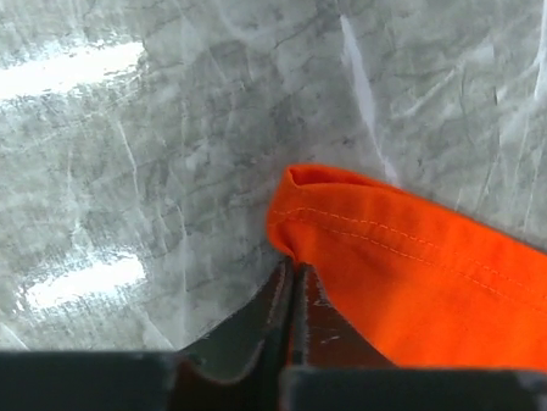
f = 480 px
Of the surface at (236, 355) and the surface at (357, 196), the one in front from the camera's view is the surface at (236, 355).
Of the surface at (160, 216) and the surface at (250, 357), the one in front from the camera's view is the surface at (250, 357).
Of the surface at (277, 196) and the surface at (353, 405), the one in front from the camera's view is the surface at (353, 405).
